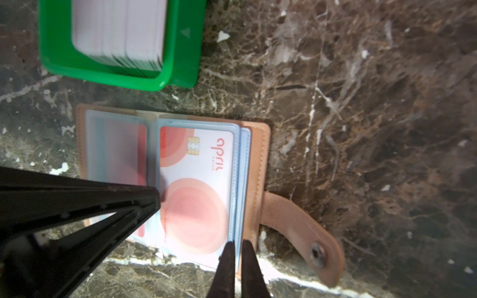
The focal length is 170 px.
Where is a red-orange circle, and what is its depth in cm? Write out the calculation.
Pixel: (194, 216)
Edges: (194, 179), (194, 254)
Apparent size = 254 − 179 = 75 px
Real size ≈ 5.2 cm
Depth = focal length × real size ÷ apparent size = 170 × 5.2 ÷ 75 = 11.8 cm
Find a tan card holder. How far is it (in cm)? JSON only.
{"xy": [270, 210], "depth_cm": 10.9}
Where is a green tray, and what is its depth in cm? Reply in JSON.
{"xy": [63, 61], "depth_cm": 10.1}
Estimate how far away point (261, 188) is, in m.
0.108
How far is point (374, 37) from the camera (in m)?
0.088
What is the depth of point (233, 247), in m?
0.088
